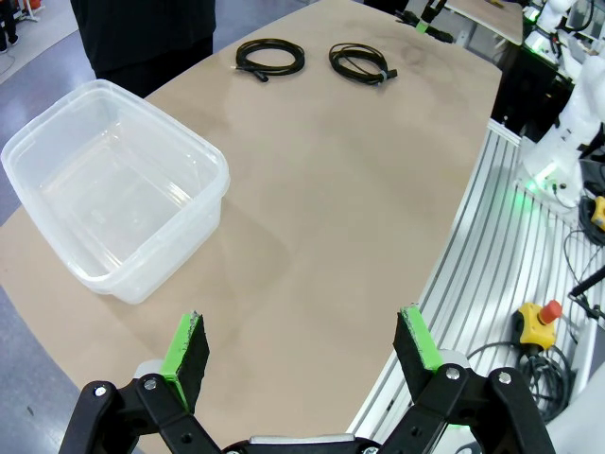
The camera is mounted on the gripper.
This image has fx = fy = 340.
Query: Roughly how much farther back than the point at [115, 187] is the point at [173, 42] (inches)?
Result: Approximately 7.4 inches
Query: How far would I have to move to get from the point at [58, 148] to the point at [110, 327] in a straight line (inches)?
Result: Approximately 12.2 inches
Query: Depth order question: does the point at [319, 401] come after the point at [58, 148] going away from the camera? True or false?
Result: False
